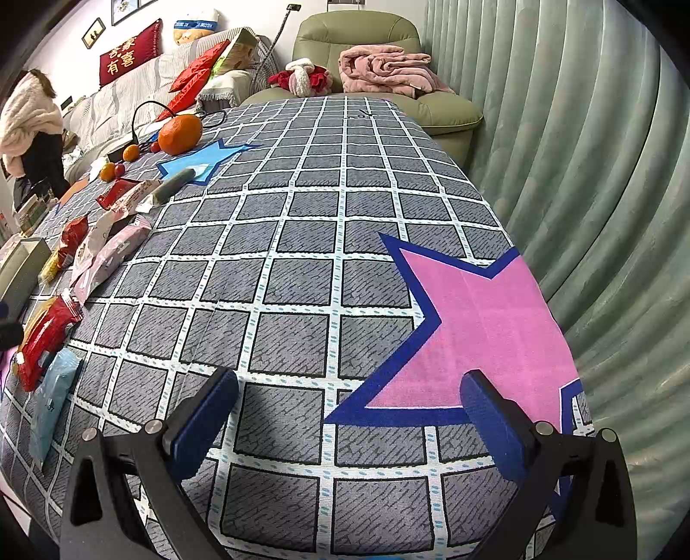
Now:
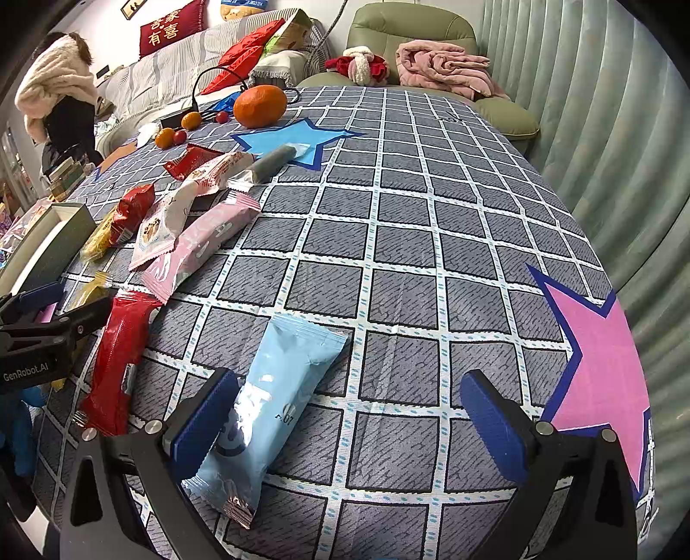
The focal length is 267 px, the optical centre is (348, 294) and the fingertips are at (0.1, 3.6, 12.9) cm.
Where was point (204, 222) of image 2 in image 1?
[112, 243]
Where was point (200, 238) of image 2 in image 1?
[107, 255]
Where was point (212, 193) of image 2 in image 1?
[124, 218]
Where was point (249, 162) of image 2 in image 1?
[154, 188]
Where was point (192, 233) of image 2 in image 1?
[103, 252]
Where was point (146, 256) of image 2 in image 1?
[78, 273]
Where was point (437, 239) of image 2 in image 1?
[281, 226]
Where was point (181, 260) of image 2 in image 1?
[94, 273]
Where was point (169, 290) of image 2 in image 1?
[86, 295]
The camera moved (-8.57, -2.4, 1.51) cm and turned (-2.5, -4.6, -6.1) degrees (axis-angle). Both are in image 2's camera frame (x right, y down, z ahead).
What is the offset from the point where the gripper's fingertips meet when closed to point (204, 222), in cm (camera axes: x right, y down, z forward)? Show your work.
Match in image 1: (112, 243)
Lens distortion: too large to triangulate
Estimated depth ≈ 15.6 cm
Right of the camera ≈ -9.7 cm
Down from the camera ≈ -4.8 cm
Offset = (right, down, depth) - fingertips = (-9.7, -4.8, 15.6) - (0.1, 3.6, 12.9) = (-9.8, -8.4, 2.7) cm
Between the fingers? no
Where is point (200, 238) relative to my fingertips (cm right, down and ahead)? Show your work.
Match in image 1: (107, 255)
Lens distortion: too large to triangulate
Estimated depth ≈ 14.6 cm
Right of the camera ≈ -9.3 cm
Down from the camera ≈ -3.5 cm
Offset = (right, down, depth) - fingertips = (-9.3, -3.5, 14.6) - (0.1, 3.6, 12.9) = (-9.4, -7.1, 1.7) cm
Between the fingers? no
